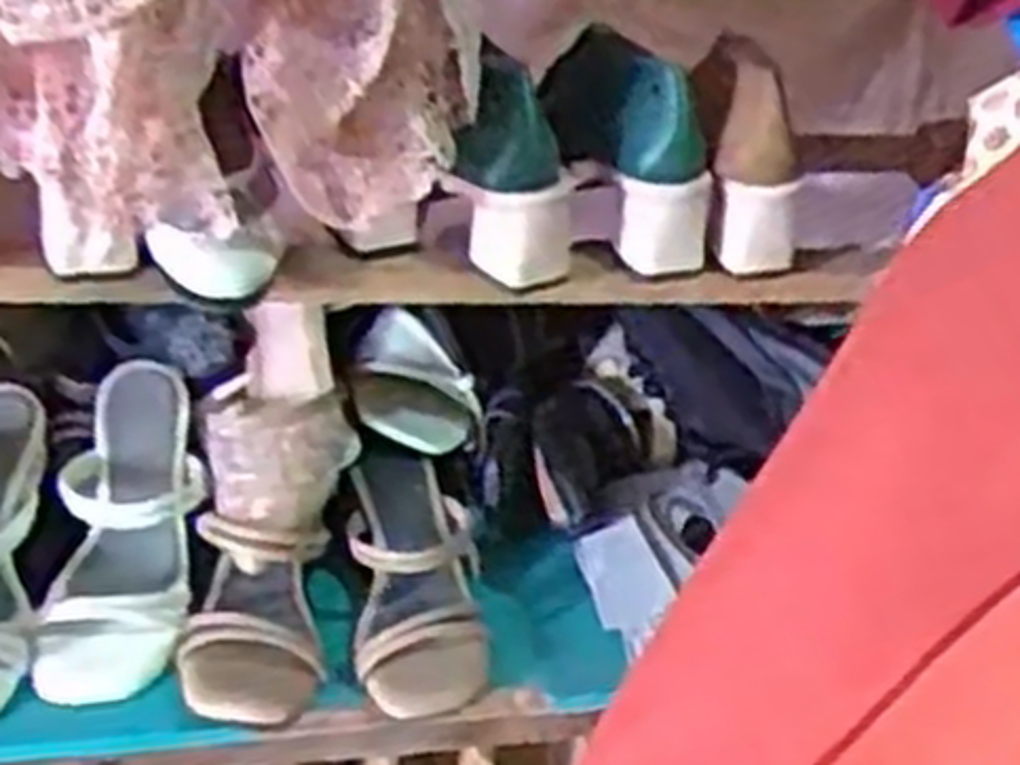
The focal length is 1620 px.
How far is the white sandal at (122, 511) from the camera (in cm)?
105.5
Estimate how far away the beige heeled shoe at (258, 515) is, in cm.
106.1
